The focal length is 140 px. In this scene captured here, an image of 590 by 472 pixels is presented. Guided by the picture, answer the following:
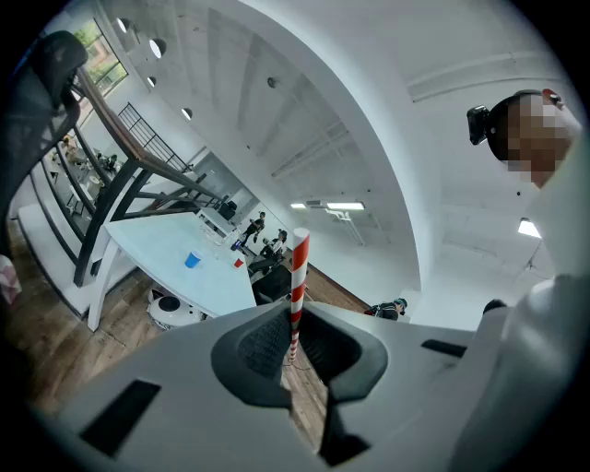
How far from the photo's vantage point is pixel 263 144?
16.066ft

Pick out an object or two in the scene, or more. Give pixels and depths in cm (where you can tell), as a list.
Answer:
- blue cup (192,261): 59.2 cm
- straw (297,277)

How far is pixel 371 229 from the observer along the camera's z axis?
430.8cm

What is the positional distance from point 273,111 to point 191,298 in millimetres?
4571

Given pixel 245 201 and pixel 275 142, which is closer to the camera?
pixel 275 142

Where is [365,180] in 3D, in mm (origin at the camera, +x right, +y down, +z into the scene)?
(1695, -1284, 3011)

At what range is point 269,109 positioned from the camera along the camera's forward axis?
3146mm

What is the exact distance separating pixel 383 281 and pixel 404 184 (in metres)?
2.855

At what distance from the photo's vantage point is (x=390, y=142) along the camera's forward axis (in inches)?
37.12

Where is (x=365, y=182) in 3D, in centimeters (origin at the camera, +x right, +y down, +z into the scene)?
(172.9, -124.3, 308.5)

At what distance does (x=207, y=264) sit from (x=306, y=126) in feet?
12.153

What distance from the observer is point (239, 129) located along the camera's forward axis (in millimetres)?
4934

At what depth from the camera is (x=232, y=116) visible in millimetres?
4259

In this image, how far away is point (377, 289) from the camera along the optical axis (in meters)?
3.051

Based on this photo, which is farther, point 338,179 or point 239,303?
point 338,179

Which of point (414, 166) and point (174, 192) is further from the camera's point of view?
point (174, 192)

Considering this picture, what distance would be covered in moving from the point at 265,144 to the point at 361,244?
5.060m

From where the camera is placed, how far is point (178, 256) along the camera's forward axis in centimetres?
59.3
